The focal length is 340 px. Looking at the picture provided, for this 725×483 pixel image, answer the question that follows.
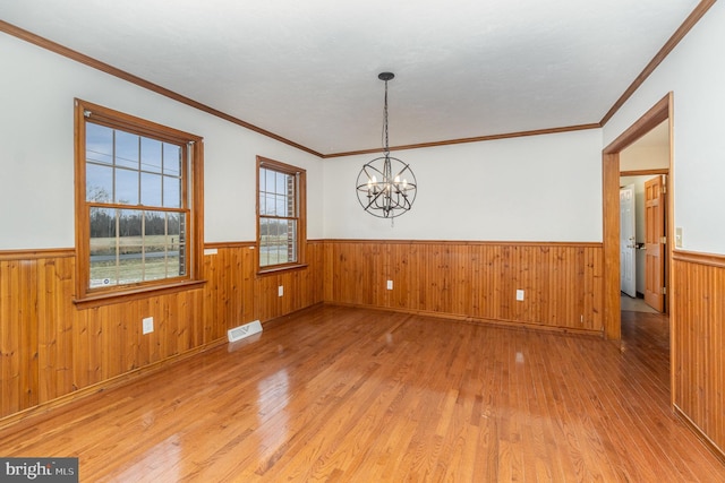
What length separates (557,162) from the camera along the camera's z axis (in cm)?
421

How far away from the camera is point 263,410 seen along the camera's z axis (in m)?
2.33

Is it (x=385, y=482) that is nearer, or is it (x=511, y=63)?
(x=385, y=482)

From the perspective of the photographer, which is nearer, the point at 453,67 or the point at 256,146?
the point at 453,67

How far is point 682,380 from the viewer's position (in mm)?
2209

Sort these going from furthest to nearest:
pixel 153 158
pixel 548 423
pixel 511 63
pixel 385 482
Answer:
1. pixel 153 158
2. pixel 511 63
3. pixel 548 423
4. pixel 385 482

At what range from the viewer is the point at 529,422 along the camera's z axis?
219 cm

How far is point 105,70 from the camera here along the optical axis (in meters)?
2.64

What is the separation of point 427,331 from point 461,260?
116cm

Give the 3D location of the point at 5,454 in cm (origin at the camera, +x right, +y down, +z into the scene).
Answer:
(-198, 118, 188)

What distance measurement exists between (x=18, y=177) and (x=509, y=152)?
15.7ft

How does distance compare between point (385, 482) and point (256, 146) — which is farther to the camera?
point (256, 146)

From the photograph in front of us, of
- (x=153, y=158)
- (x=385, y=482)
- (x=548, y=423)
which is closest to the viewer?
(x=385, y=482)

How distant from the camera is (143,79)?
2861mm

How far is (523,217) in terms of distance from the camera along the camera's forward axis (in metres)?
4.39

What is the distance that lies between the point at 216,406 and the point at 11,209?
184 centimetres

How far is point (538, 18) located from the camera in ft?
6.79

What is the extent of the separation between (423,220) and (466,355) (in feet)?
7.11

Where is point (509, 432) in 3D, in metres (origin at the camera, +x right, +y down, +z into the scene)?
(0.90, 1.17, 2.08)

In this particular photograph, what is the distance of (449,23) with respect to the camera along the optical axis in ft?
6.93

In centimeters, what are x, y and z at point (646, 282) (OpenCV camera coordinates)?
(463, 67, 554)

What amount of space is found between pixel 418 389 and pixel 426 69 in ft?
8.29

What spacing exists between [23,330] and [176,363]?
1.18m
